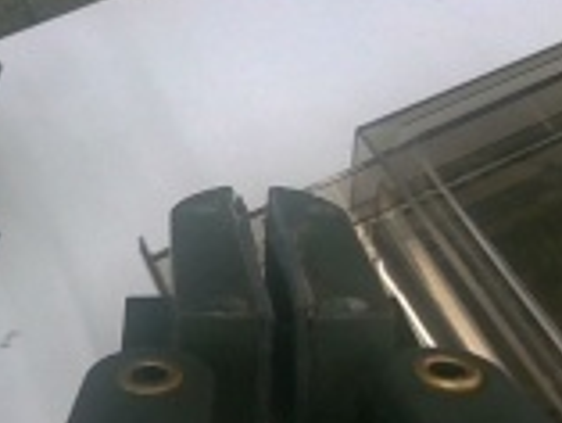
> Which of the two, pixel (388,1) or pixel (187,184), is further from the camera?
Pixel (388,1)
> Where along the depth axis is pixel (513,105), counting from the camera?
0.217 m
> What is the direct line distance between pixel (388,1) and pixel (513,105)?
0.177 m
